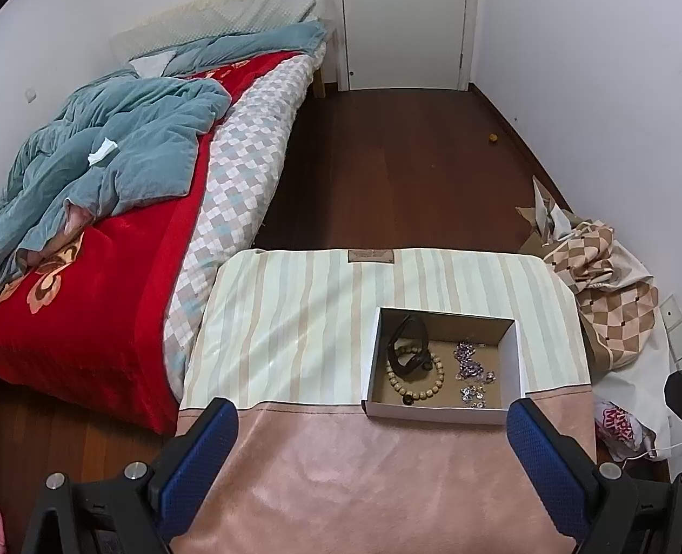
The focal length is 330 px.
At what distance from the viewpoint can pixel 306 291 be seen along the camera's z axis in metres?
0.50

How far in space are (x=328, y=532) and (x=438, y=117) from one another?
6.689ft

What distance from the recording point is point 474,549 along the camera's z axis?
26.3 cm

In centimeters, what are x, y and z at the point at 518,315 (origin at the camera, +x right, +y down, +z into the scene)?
(26.7, 5.4, 44.8)

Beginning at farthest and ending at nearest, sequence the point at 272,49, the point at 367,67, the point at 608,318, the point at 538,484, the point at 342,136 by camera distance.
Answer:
the point at 367,67 > the point at 342,136 > the point at 272,49 > the point at 608,318 > the point at 538,484

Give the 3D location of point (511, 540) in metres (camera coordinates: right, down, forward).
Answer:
(0.196, 0.310, 0.260)

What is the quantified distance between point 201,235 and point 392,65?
6.723 ft

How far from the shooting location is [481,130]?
166.5cm

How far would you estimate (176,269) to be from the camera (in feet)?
1.69

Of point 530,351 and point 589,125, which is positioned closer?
point 530,351

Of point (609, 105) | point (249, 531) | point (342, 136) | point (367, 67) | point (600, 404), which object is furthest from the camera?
point (367, 67)

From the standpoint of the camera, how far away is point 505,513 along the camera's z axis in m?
0.28

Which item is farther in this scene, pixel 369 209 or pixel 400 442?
pixel 369 209

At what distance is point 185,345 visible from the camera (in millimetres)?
461

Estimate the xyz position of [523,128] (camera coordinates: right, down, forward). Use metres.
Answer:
(0.924, -0.803, 1.417)

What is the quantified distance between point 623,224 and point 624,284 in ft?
1.00

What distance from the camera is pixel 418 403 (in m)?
0.39

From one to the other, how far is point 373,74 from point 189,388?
7.530ft

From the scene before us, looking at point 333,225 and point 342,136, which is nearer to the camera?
point 333,225

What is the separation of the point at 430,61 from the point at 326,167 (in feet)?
4.16

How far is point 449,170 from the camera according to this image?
56.20 inches

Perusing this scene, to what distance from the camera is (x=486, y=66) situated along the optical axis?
5.544ft

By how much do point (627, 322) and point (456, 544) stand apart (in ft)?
2.40
